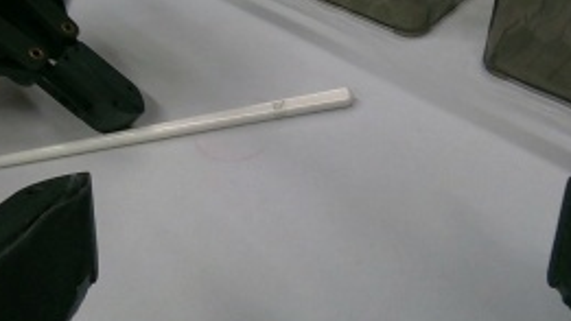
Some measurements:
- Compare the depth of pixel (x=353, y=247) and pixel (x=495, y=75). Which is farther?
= pixel (x=495, y=75)
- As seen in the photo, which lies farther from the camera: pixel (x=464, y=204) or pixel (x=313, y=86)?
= pixel (x=313, y=86)
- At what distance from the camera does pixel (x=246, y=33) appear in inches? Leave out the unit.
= 10.3
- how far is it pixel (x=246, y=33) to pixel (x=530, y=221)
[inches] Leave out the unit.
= 6.7
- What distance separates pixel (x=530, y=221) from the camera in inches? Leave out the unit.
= 6.5
